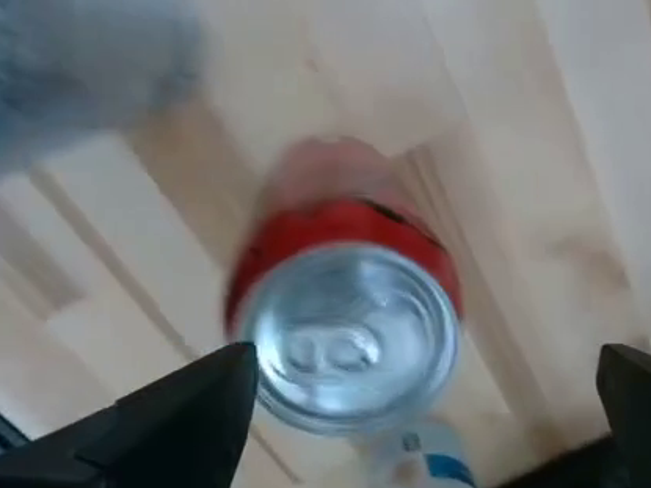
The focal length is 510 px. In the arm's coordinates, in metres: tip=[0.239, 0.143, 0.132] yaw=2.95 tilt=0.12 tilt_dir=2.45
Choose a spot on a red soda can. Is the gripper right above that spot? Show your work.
Red soda can: at (344, 330)
Going straight down, the gripper lands at: (419, 326)
Gap right in the image ≈ -0.019 m
Gap up in the image ≈ 0.001 m
Image right, in the arm's axes = (cos(yaw), sin(yaw)) = (cos(2.95), sin(2.95)) = (-0.982, 0.190)
Image up, in the arm's axes = (-sin(yaw), cos(yaw)) = (-0.190, -0.982)
Move = gap right × image right + gap up × image up = -0.019 × (-0.982, 0.190) + 0.001 × (-0.190, -0.982) = (0.018, -0.005) m
Goal = tip + move = (0.239, 0.143) + (0.018, -0.005) = (0.257, 0.138) m
Length of the move = √(0.018² + (-0.005)²) = 0.019 m
Lined up (within 0.02 m)? 0.019 < 0.02, so yes
